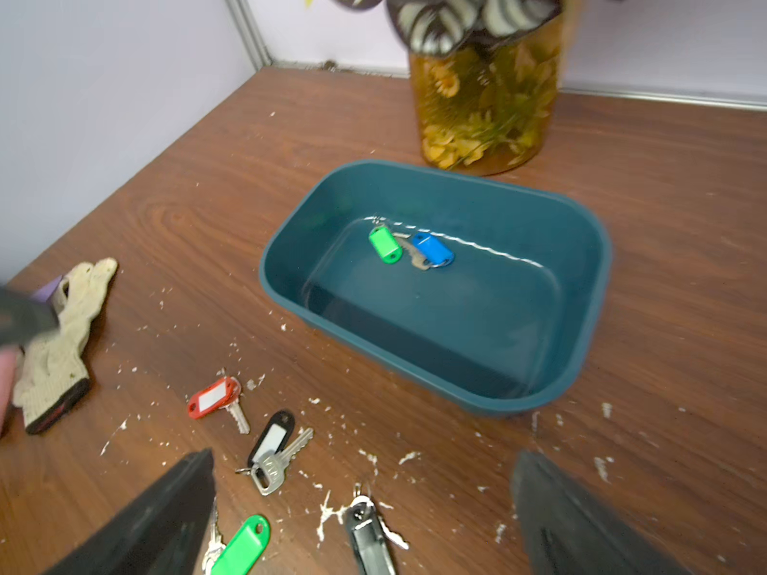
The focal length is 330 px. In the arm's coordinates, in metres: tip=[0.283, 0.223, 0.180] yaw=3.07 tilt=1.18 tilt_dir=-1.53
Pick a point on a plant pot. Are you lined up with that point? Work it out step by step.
Plant pot: pixel (485, 94)
Where the gripper would land if it went straight down: (411, 531)
Error right in the picture ≈ 0.116 m
Error up in the picture ≈ 0.302 m
Picture right, in the arm's axes = (cos(yaw), sin(yaw)) = (cos(3.07), sin(3.07)) = (-0.997, 0.072)
Picture up, in the arm's axes = (-sin(yaw), cos(yaw)) = (-0.072, -0.997)
Move = error right × picture right + error up × picture up = 0.116 × (-0.997, 0.072) + 0.302 × (-0.072, -0.997) = (-0.137, -0.293) m
Target = tip + move = (0.283, 0.223) + (-0.137, -0.293) = (0.146, -0.070) m
Distance to move = √((-0.137)² + (-0.293)²) = 0.323 m
Lined up (within 0.02 m)? 0.323 ≥ 0.02, so no
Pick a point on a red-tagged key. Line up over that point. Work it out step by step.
Red-tagged key: pixel (221, 393)
Where the gripper would land if it went straight down: (411, 531)
Error right in the picture ≈ -0.160 m
Error up in the picture ≈ 0.098 m
Picture right, in the arm's axes = (cos(yaw), sin(yaw)) = (cos(3.07), sin(3.07)) = (-0.997, 0.072)
Picture up, in the arm's axes = (-sin(yaw), cos(yaw)) = (-0.072, -0.997)
Move = error right × picture right + error up × picture up = -0.160 × (-0.997, 0.072) + 0.098 × (-0.072, -0.997) = (0.152, -0.109) m
Target = tip + move = (0.283, 0.223) + (0.152, -0.109) = (0.435, 0.114) m
Distance to move = √(0.152² + (-0.109)²) = 0.187 m
Lined up before moving (within 0.02 m)? 0.187 ≥ 0.02, so no
